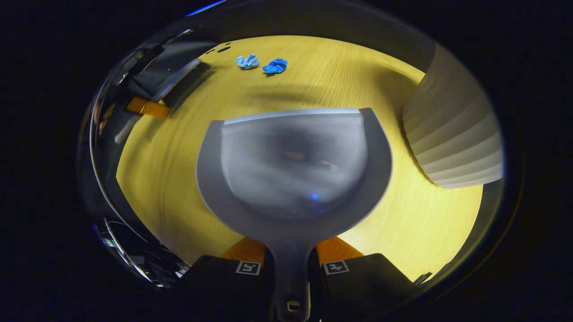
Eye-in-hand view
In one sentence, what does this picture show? A fisheye view from a gripper shows a grey dustpan held over a light wooden table with some crumpled blue pieces on it.
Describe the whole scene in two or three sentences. A gripper holds a grey dustpan by its handle above a yellowish wooden table. Two crumpled blue pieces lie near the far edge, and a pale, ridged, rounded object stands on the right. Dark surroundings frame the round wide-angle view.
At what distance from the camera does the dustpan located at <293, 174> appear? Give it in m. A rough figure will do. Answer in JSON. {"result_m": 0.16}
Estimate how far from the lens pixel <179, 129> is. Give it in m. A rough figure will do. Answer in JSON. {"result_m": 0.21}
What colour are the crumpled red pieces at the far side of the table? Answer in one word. Blue
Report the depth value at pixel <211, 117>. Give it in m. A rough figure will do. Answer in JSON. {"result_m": 0.20}
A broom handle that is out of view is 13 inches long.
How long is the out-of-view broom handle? 13 inches
